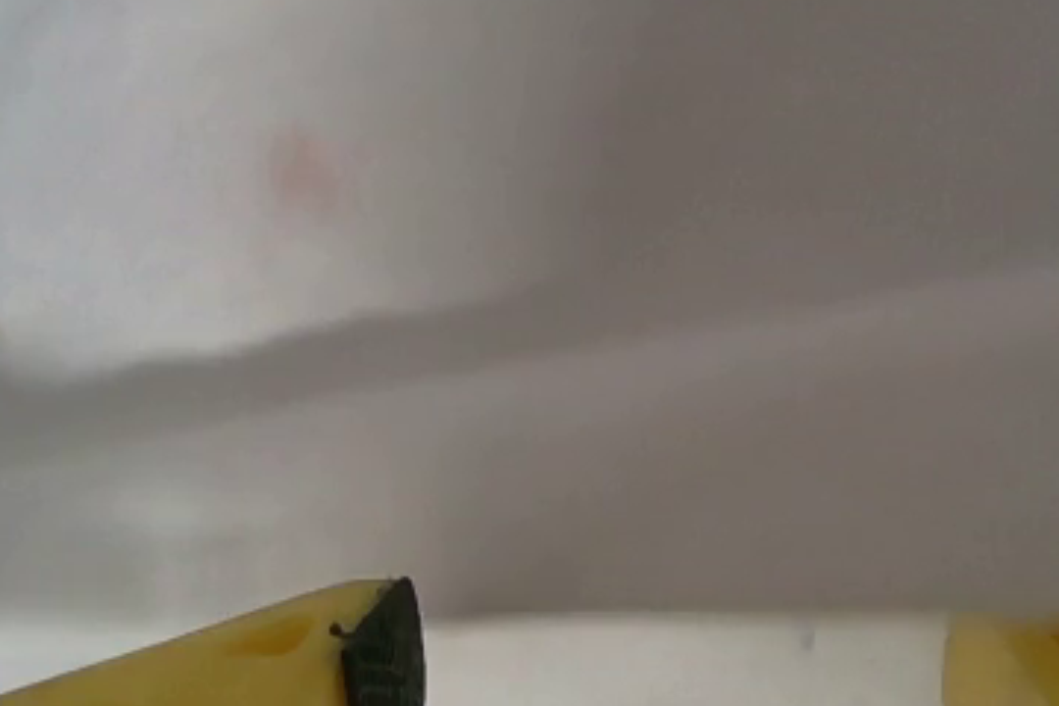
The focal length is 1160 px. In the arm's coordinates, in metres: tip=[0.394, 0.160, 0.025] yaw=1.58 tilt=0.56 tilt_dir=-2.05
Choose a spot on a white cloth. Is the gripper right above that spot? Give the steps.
White cloth: pixel (851, 13)
Where the gripper would land: (745, 572)
Gap right in the picture ≈ 0.008 m
Gap up in the picture ≈ 0.049 m
Picture right, in the arm's axes = (cos(yaw), sin(yaw)) = (cos(1.58), sin(1.58)) = (-0.009, 1.000)
Picture up, in the arm's axes = (-sin(yaw), cos(yaw)) = (-1.000, -0.009)
Move = gap right × picture right + gap up × picture up = 0.008 × (-0.009, 1.000) + 0.049 × (-1.000, -0.009) = (-0.049, 0.008) m
Target = tip + move = (0.394, 0.160) + (-0.049, 0.008) = (0.345, 0.168) m
Length of the move = √((-0.049)² + 0.008²) = 0.050 m
Lined up (within 0.02 m)? 0.050 ≥ 0.02, so no
